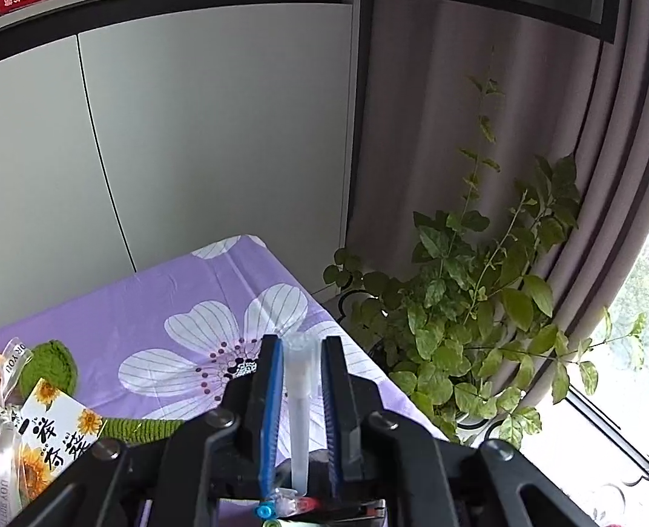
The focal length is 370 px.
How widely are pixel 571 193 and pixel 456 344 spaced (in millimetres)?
318

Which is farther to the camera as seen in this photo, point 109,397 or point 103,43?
point 103,43

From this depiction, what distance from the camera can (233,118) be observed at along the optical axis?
24.24 inches

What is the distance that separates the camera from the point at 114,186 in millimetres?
544

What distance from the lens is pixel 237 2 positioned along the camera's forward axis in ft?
1.644

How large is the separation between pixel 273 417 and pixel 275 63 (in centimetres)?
65.7

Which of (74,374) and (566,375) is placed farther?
(566,375)

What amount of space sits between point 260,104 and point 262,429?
65.5cm

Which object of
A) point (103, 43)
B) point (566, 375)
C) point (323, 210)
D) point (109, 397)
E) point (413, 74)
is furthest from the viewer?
point (323, 210)

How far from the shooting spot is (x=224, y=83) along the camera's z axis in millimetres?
567

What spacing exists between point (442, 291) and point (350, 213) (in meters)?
0.524

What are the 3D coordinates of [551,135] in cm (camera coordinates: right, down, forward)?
(38.3, -21.0, 51.3)

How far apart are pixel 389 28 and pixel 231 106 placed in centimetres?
37.8

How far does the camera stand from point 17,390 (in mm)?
254

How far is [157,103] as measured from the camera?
51.4 centimetres

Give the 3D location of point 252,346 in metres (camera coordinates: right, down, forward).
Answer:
(-0.072, 0.085, 0.367)

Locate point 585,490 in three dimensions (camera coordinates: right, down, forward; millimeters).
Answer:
(748, 646, 710)

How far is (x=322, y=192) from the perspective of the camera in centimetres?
86.2

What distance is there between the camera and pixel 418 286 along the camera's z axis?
0.555m

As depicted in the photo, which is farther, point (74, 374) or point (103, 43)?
point (103, 43)

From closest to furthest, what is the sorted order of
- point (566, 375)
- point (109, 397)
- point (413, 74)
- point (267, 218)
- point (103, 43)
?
point (109, 397) → point (103, 43) → point (566, 375) → point (413, 74) → point (267, 218)

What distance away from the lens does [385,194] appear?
887 mm
